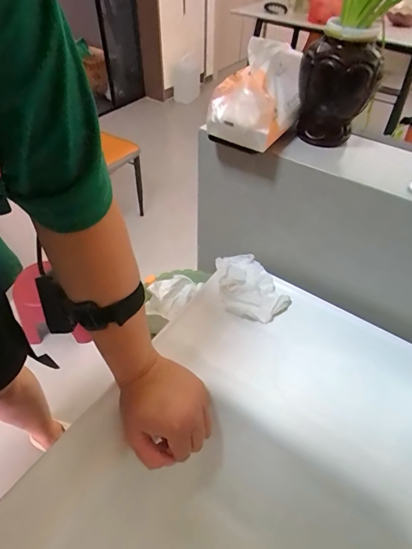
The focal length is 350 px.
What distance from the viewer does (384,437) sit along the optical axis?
0.49m

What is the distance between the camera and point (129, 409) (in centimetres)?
39.4

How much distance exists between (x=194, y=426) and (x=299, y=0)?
231.5 cm

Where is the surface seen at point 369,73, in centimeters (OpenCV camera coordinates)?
(20.6, -25.3, 44.5)

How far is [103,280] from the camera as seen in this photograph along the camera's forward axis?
32.8 cm

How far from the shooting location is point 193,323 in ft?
2.12

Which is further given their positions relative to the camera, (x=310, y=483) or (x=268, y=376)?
(x=268, y=376)

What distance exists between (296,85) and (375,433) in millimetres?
496

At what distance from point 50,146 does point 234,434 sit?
0.39m

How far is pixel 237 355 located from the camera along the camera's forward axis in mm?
616

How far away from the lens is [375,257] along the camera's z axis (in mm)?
499

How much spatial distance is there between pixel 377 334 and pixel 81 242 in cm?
41.8

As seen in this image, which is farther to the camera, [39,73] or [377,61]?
[377,61]

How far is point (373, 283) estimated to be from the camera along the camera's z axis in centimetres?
52.5

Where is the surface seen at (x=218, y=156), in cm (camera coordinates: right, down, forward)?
(1.9, -17.6, 52.9)

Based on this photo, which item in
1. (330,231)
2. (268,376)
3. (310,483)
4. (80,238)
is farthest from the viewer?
(268,376)

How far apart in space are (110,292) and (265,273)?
0.31m

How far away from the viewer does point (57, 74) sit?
22.3 cm

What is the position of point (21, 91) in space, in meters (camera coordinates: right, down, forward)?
(-0.113, -0.112, 0.216)

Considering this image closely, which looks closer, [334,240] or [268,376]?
[334,240]

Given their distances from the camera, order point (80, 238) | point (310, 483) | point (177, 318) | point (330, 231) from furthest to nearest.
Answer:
point (177, 318)
point (330, 231)
point (310, 483)
point (80, 238)

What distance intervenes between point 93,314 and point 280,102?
1.137 ft

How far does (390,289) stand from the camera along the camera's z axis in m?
0.52
